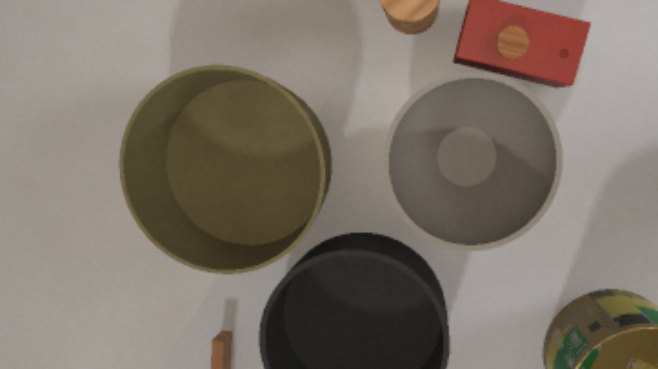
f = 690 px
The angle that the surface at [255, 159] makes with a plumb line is 90 degrees.
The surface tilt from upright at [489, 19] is 90 degrees.
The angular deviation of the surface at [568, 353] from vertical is 1 degree.
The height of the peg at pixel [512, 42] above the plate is 0.6 centimetres.
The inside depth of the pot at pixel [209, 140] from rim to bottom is 5.9 centimetres.
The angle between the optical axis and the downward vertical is 10 degrees.
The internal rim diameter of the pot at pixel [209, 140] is 12.2 centimetres.
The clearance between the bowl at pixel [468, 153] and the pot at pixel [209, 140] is 3.5 centimetres.
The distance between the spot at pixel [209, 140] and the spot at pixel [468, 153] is 17.8 centimetres.
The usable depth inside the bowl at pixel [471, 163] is 5.5 centimetres.
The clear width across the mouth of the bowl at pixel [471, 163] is 10.1 centimetres.
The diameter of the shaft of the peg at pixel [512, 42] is 1.8 centimetres.
